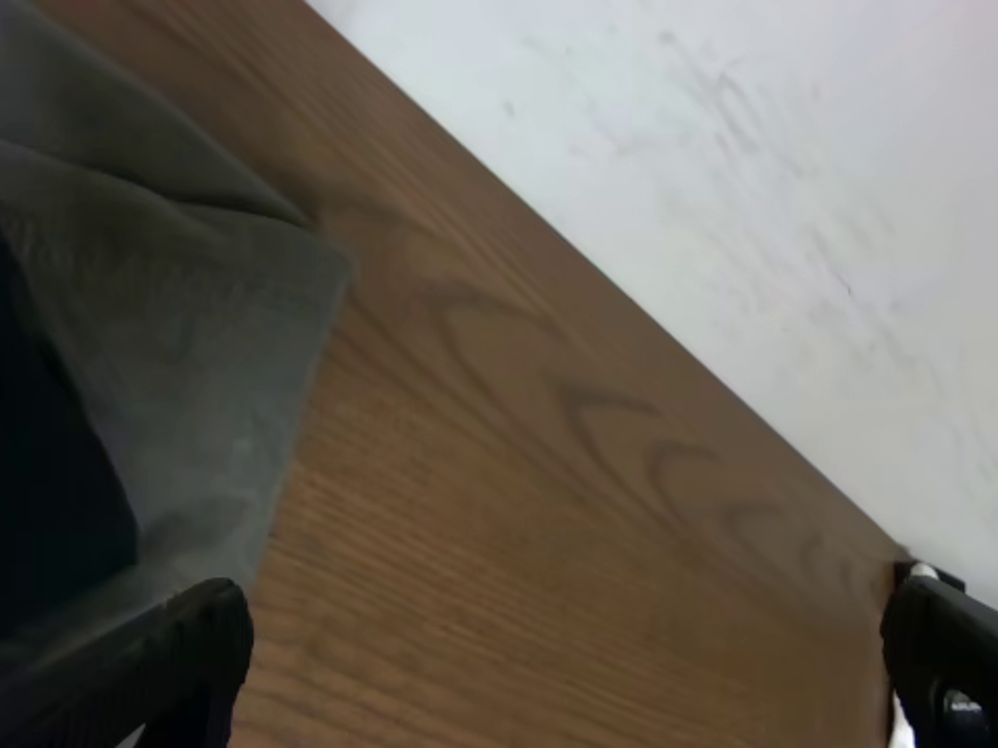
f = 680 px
Input: Would a 100 mm advance of the TCP along its approach vector fall short of the dark fabric at (17,526)?
Output: Nope.
Input: From the jaws, how far left or right is the dark fabric at (17,526)? Give it in millimeters.
Output: Left: 144 mm.
